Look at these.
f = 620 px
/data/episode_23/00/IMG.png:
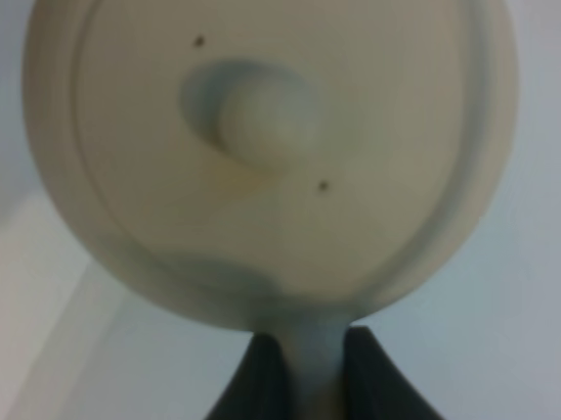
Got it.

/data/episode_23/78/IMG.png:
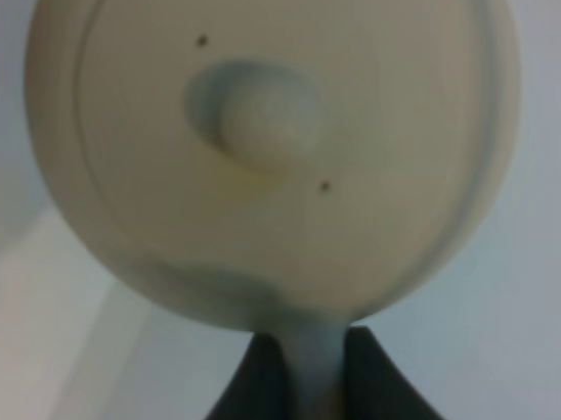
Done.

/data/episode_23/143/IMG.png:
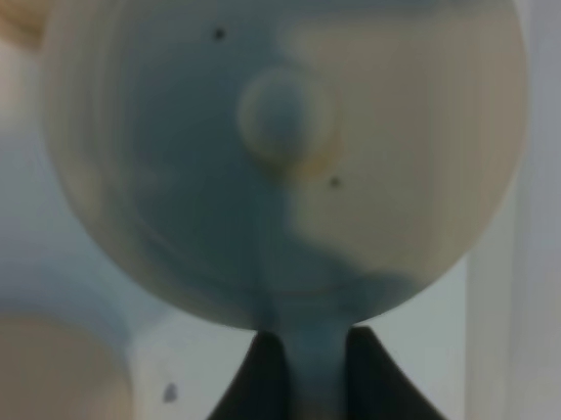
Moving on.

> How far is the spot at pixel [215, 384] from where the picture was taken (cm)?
25.1 cm
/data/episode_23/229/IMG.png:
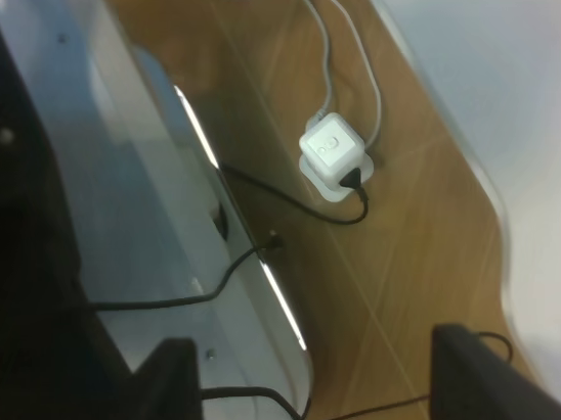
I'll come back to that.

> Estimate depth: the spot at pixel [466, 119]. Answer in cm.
30.8 cm
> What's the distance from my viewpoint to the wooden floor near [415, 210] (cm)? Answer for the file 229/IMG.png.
31.3 cm
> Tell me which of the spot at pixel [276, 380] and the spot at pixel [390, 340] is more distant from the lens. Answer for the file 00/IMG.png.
the spot at pixel [390, 340]
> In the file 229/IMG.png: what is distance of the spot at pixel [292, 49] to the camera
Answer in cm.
34.4 cm
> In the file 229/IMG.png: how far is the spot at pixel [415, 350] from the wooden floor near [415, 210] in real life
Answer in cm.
6.9 cm
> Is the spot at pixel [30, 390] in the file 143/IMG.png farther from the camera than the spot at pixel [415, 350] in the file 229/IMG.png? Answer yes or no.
no
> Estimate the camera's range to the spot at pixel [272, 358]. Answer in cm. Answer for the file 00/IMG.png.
10.3 cm
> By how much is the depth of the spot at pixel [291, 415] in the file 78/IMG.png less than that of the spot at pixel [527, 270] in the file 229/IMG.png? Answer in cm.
19.2 cm
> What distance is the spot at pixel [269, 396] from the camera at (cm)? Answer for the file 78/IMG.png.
9.2 cm
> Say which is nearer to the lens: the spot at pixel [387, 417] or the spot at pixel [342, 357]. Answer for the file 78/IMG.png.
the spot at pixel [387, 417]
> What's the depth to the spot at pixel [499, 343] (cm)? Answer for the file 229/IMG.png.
29.7 cm
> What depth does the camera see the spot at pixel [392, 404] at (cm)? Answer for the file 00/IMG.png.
8.8 cm
